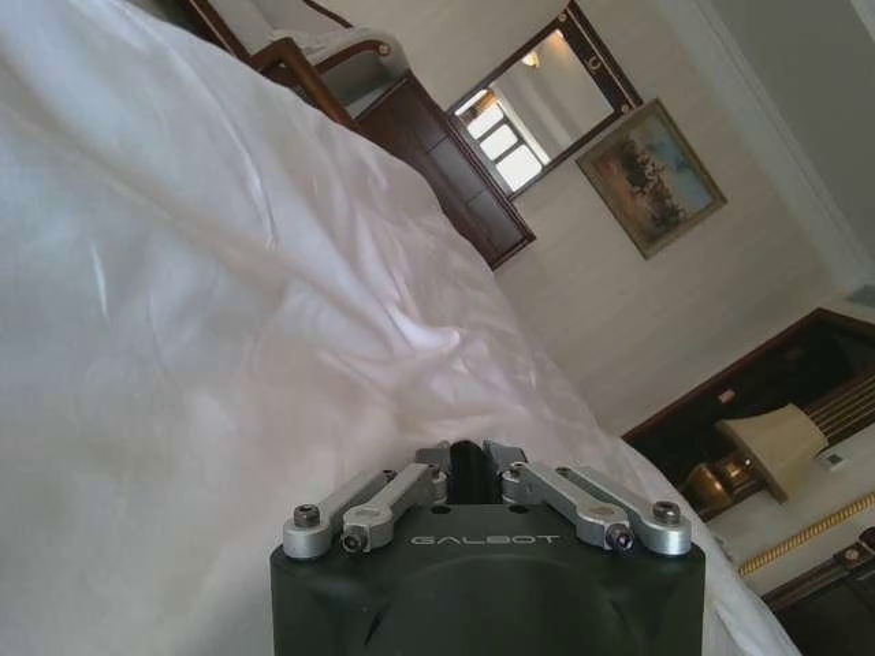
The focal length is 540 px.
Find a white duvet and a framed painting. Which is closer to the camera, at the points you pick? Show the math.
White duvet: at (250, 313), depth ≈ 22.6 cm
Framed painting: at (645, 171), depth ≈ 342.8 cm
Compare the depths: 22.6 < 342.8
Closer to the camera: white duvet
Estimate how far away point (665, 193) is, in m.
3.46
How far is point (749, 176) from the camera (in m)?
3.41
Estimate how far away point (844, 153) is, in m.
3.00
